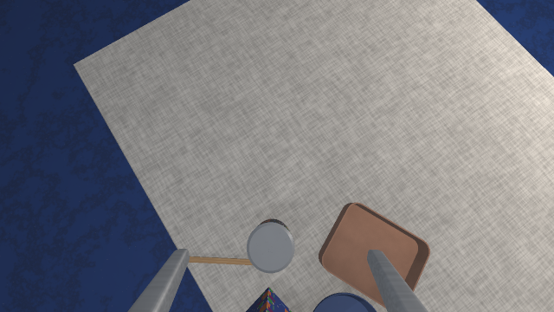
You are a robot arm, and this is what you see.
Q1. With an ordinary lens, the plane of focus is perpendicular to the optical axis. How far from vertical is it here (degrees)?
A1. 78

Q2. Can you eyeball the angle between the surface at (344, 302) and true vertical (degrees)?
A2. 90

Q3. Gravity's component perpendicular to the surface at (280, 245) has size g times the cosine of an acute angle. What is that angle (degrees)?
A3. 0

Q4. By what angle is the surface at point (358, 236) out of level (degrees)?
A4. 0

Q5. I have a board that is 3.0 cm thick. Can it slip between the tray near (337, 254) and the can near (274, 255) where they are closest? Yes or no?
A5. Yes.

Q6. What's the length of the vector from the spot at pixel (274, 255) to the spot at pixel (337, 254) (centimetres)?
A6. 16.5

